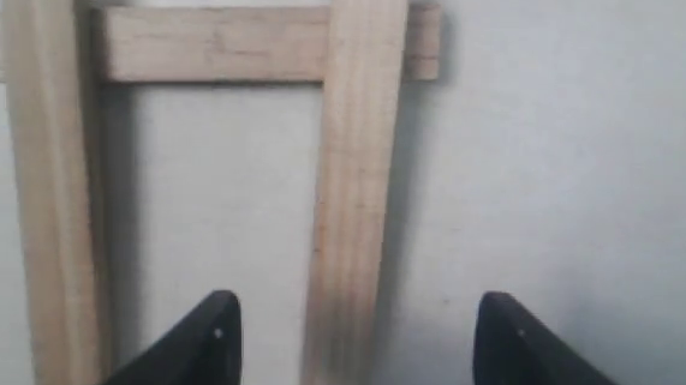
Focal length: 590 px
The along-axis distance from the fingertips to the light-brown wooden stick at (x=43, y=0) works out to 1.1 in.
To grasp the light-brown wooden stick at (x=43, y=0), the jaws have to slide left.
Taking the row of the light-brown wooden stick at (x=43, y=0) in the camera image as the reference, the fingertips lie below it.
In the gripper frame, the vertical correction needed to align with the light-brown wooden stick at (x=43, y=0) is 2.5 in up.
